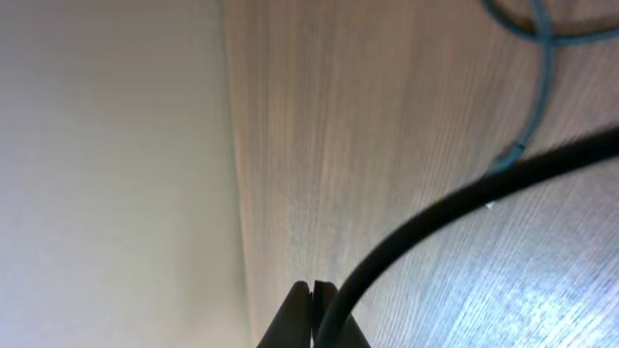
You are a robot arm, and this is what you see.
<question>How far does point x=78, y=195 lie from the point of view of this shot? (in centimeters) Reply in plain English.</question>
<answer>Looking through the camera, point x=78, y=195 is about 48.0 centimeters away.</answer>
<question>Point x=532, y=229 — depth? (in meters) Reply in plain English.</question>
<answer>The depth of point x=532, y=229 is 0.172 meters.</answer>
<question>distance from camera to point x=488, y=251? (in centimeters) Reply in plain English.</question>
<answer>Point x=488, y=251 appears at a camera distance of 19.8 centimeters.</answer>
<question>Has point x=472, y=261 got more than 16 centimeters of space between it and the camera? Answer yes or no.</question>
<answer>yes</answer>
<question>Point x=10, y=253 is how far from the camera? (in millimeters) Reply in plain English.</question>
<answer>The distance between the lens and point x=10, y=253 is 468 millimeters.</answer>
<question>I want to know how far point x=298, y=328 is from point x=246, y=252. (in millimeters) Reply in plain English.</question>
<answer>The real-world distance between point x=298, y=328 and point x=246, y=252 is approximately 611 millimeters.</answer>
